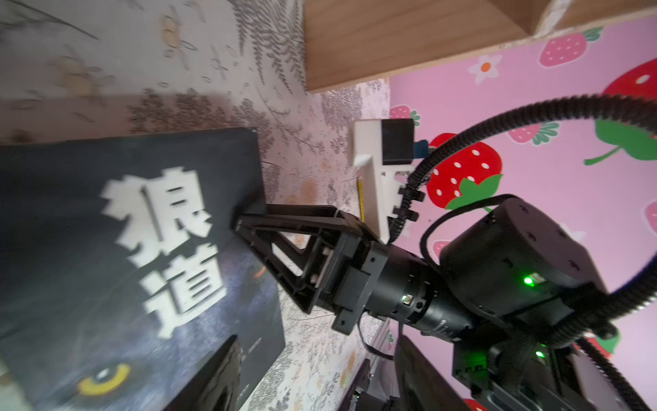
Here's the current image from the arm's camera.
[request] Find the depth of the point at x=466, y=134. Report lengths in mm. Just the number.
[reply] 126
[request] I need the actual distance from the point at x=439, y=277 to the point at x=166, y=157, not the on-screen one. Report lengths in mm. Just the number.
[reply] 193
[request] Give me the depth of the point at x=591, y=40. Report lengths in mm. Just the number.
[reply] 427
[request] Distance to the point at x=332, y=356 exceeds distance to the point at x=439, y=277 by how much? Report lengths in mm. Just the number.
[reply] 214
